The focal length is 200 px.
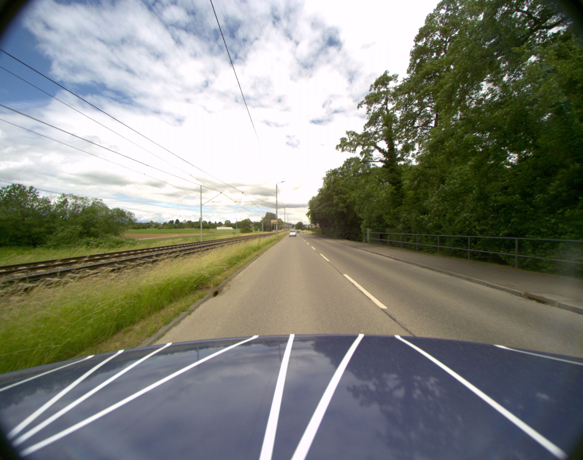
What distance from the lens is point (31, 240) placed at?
31614 mm

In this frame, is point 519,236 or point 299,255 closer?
point 519,236

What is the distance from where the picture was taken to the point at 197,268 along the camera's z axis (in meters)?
5.47

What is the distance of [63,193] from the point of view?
1330 inches

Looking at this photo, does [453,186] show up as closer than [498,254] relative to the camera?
No

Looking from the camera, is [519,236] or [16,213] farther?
[16,213]

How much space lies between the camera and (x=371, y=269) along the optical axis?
8.68 metres

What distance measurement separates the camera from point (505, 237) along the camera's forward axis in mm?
7869

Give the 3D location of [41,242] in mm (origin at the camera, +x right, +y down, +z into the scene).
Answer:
(-38378, 1538, 31220)

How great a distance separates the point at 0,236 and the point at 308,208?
161 feet

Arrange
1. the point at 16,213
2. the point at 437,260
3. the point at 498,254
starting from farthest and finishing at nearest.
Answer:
the point at 16,213 → the point at 437,260 → the point at 498,254

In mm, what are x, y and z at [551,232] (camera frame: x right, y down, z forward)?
(8265, -1, 6533)

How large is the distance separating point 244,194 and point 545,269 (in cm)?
2992

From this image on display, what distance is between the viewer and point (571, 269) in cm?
592

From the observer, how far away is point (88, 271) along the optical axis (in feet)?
27.5

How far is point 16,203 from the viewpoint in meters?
28.8

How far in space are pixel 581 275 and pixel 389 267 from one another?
17.1 feet

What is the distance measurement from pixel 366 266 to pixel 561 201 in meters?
6.39

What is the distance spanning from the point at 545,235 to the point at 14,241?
54543 mm

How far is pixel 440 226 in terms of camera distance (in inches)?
447

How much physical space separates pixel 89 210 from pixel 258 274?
131 ft

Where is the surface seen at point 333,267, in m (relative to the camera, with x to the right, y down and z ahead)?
(1.82, 1.55, 9.06)

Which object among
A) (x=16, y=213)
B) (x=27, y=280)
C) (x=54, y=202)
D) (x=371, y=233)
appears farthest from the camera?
(x=54, y=202)
